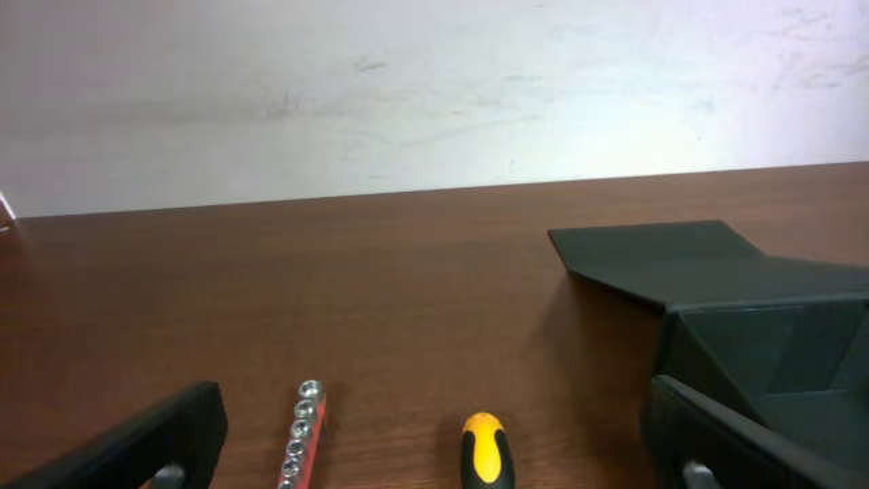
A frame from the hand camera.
Relative to my fingertips, how far to the side is the handle at (486, 462)? Answer: 1.1 inches to the right.
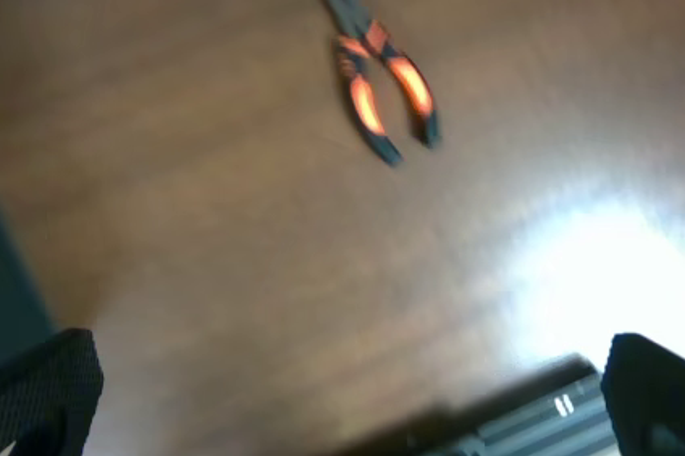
Relative to my fingertips, how far to the side is the orange pliers at (364, 41)? Answer: 0.3 inches to the right.
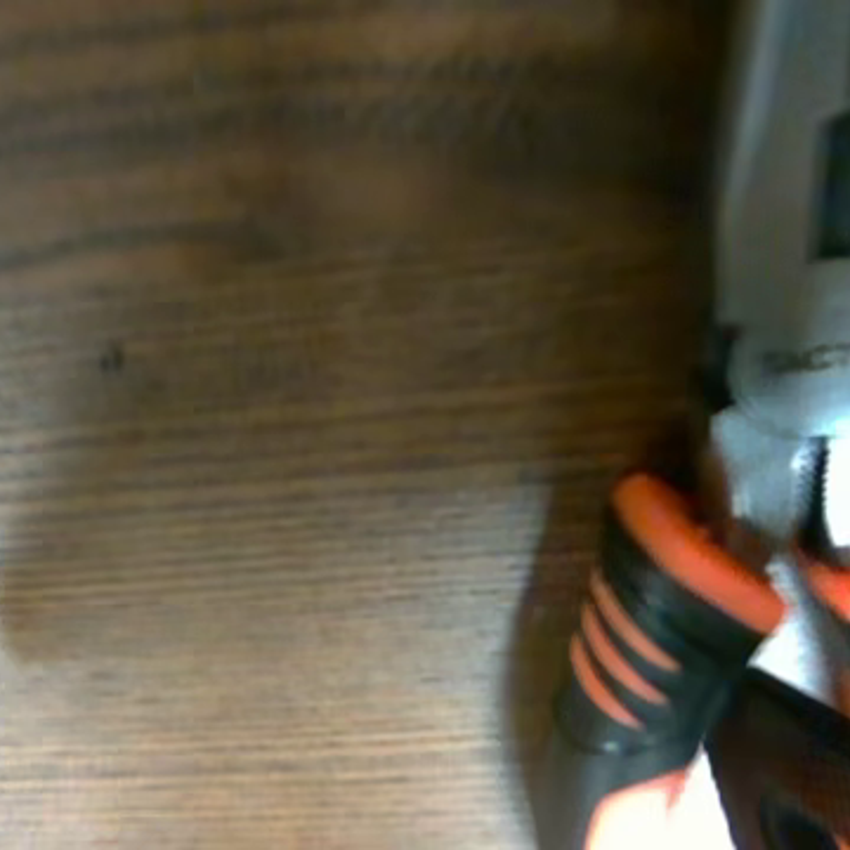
Relative to my fingertips, how far to the side is the handle at (683, 612)? Answer: 1.3 inches to the right.
